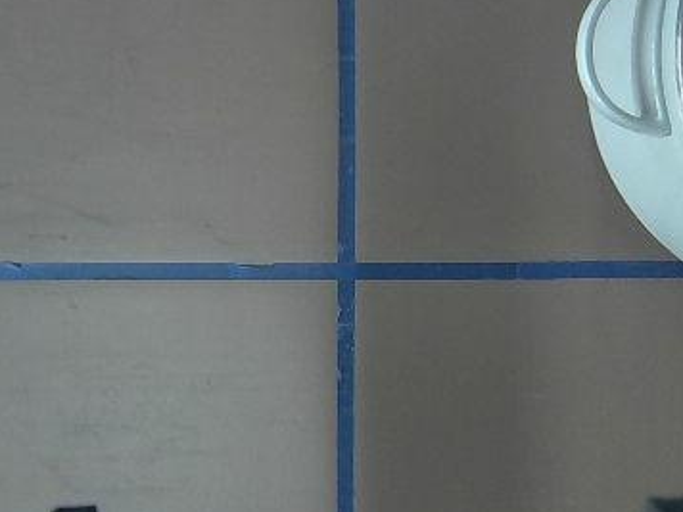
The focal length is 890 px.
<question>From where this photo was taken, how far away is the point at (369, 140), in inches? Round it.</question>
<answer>20 inches</answer>
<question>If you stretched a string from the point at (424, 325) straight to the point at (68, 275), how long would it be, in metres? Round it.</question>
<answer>0.21 metres</answer>
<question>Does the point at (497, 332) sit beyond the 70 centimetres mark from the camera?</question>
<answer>No</answer>
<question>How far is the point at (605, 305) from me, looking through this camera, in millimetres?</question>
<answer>519 millimetres</answer>
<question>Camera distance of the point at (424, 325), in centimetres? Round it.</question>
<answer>52 centimetres</answer>
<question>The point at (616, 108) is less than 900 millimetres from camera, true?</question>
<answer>Yes</answer>
